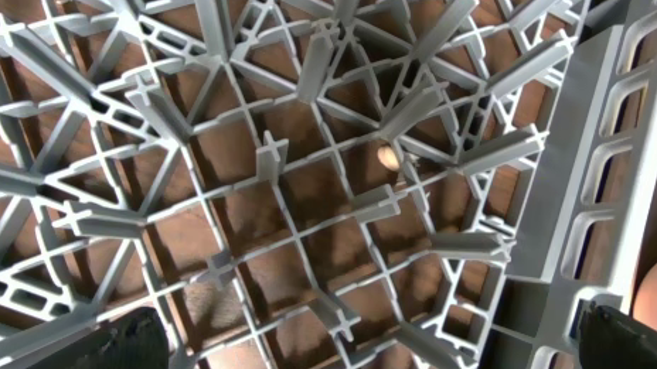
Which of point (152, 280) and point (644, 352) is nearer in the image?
point (644, 352)

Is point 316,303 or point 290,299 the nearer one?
point 316,303

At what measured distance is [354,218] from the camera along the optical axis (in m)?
0.279

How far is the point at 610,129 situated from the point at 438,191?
0.348 ft

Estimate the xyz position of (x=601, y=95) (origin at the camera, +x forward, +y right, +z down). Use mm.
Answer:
(252, 159, -52)

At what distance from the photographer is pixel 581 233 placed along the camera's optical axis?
0.232 metres

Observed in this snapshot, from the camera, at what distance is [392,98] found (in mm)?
283

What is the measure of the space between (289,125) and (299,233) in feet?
0.216

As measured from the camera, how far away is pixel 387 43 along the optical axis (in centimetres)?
28.5

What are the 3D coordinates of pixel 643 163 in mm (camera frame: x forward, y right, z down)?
(197, 144, -10)

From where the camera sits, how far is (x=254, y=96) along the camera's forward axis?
28.0cm

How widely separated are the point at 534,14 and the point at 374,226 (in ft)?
0.559

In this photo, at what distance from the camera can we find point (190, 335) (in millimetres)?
264

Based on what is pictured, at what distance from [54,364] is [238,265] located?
199 millimetres

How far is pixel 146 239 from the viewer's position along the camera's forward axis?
26.5cm

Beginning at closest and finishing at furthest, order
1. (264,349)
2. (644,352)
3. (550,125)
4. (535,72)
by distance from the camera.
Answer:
(644,352) < (535,72) < (264,349) < (550,125)

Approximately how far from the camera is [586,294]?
20.7 centimetres

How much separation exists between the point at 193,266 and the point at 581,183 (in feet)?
0.725

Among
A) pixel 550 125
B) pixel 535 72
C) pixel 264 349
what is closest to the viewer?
pixel 535 72

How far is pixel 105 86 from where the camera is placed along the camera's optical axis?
0.846ft

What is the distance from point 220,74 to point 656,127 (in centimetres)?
23.2

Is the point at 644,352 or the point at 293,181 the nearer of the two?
the point at 644,352

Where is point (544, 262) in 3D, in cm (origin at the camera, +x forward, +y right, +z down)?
(24.2, 11.8, 4.3)
